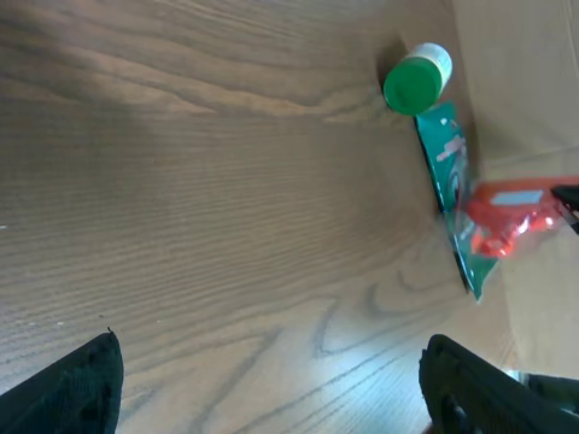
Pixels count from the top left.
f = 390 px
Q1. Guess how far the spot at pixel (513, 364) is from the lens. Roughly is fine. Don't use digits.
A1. seventy-seven centimetres

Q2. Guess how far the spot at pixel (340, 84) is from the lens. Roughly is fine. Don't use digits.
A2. forty-eight centimetres

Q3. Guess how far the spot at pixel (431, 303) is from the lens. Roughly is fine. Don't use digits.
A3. fifty-seven centimetres

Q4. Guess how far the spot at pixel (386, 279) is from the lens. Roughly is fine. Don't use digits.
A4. forty-nine centimetres

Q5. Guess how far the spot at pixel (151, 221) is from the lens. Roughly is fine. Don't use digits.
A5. twenty-seven centimetres

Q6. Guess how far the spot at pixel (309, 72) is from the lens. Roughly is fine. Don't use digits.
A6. forty-four centimetres

